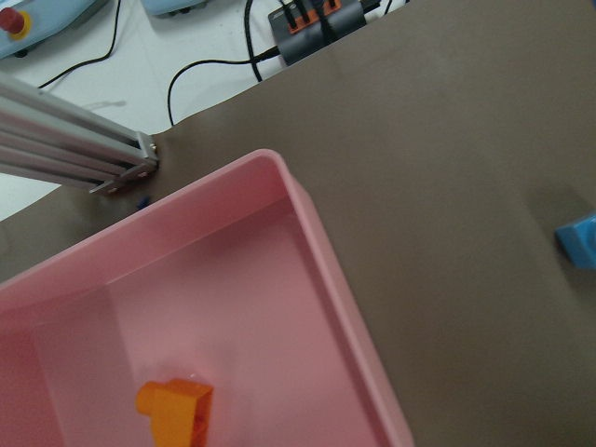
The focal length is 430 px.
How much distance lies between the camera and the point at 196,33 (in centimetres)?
52.0

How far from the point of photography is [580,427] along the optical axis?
0.301 metres

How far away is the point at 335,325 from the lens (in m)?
0.347

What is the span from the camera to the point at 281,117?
1.221 ft

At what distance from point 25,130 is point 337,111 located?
22.6 cm

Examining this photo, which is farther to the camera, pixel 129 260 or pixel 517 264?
pixel 129 260

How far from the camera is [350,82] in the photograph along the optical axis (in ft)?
1.180

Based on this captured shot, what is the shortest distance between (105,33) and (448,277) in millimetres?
514

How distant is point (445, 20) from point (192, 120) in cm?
23.0

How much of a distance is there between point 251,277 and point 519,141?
0.777 feet

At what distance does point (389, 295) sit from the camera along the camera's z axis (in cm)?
33.9

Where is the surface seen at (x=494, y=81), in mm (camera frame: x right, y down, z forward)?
(150, -109, 332)

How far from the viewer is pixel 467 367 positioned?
0.322m

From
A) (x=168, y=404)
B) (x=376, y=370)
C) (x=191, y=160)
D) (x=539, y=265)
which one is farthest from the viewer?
(x=191, y=160)

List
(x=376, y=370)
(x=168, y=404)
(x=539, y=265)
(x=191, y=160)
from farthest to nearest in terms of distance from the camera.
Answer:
1. (x=191, y=160)
2. (x=168, y=404)
3. (x=539, y=265)
4. (x=376, y=370)

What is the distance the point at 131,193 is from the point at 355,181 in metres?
0.208

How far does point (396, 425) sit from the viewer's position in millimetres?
259

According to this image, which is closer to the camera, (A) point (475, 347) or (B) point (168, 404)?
(A) point (475, 347)

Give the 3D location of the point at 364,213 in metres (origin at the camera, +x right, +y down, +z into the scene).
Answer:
(0.053, -0.007, 0.349)

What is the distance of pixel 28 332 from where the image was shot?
417mm

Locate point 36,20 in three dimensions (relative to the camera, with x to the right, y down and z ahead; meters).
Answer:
(-0.331, -0.254, 0.540)

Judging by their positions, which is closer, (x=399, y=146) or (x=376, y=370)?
(x=376, y=370)

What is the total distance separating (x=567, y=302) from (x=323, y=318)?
0.179 m
